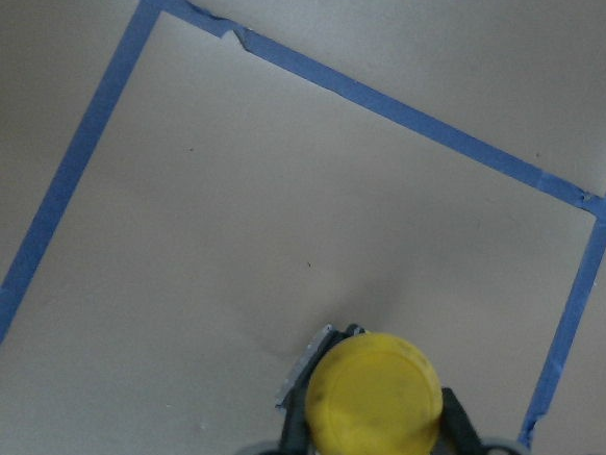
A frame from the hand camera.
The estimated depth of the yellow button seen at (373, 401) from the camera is 14 centimeters.
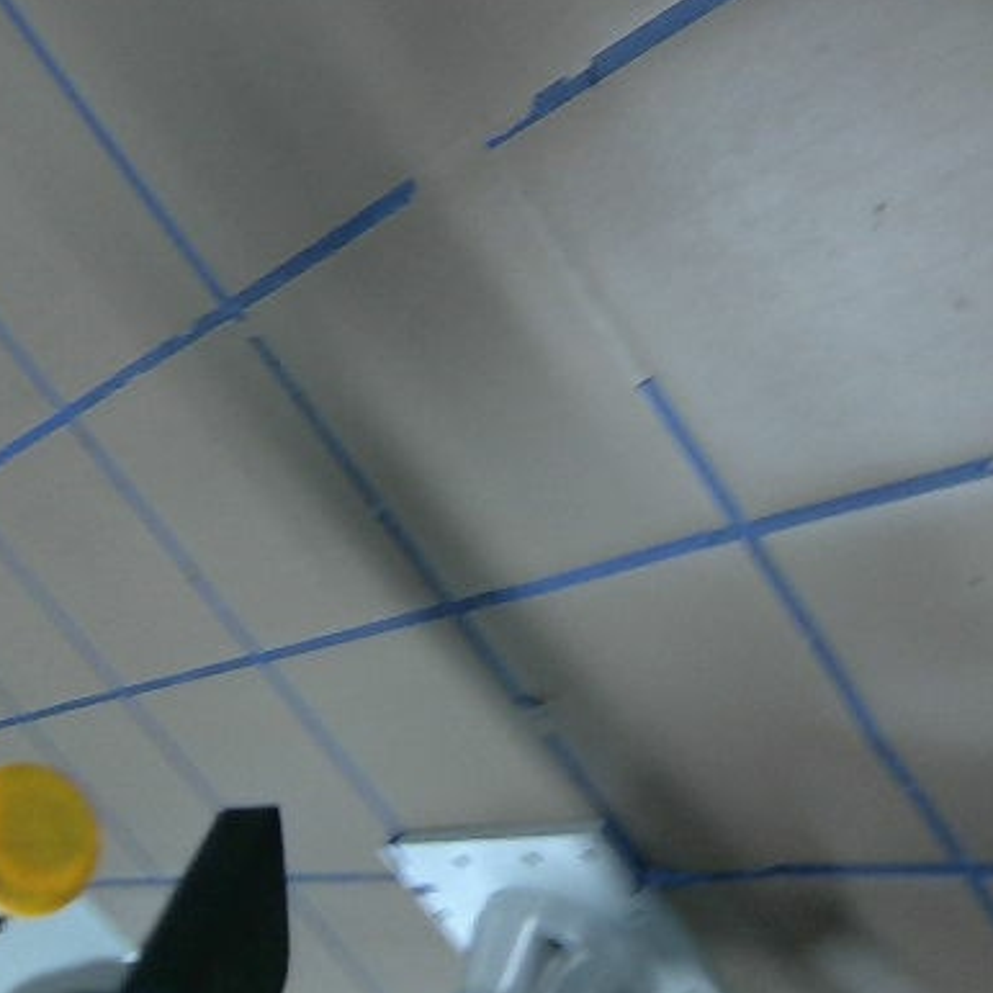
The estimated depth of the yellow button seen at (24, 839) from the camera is 38 centimeters.
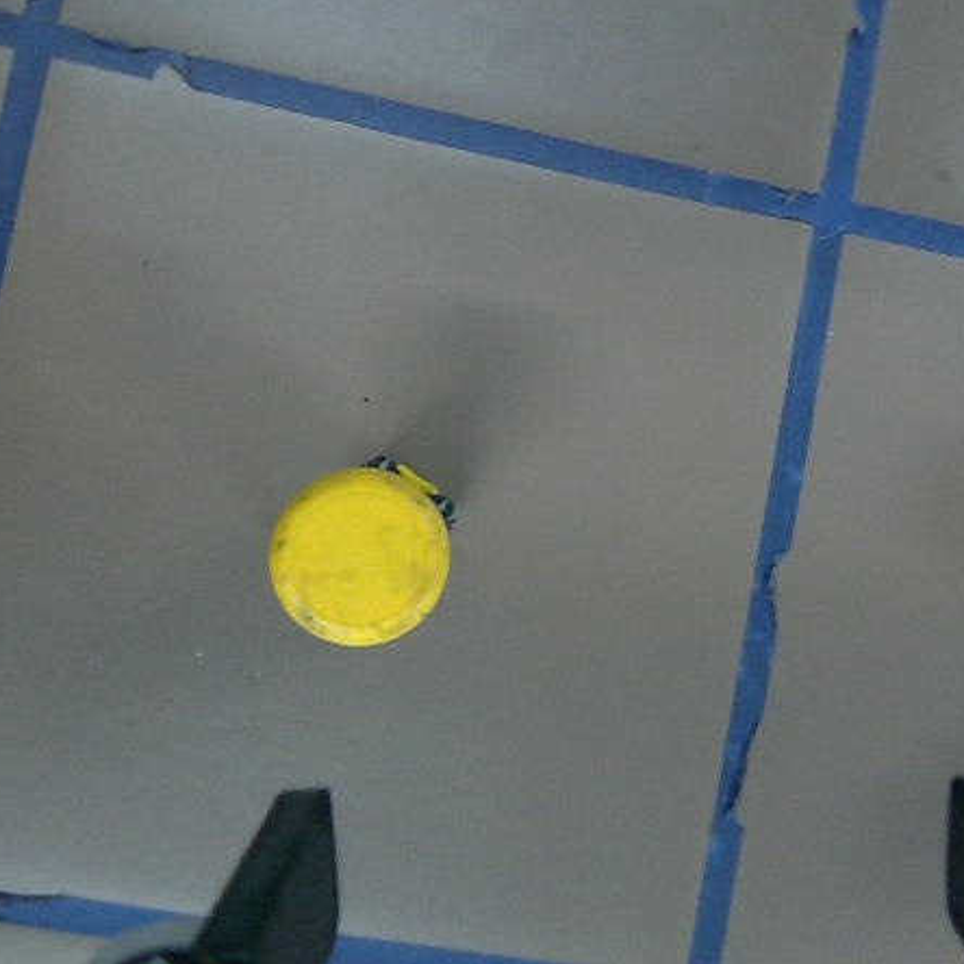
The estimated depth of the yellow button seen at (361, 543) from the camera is 21 centimeters.
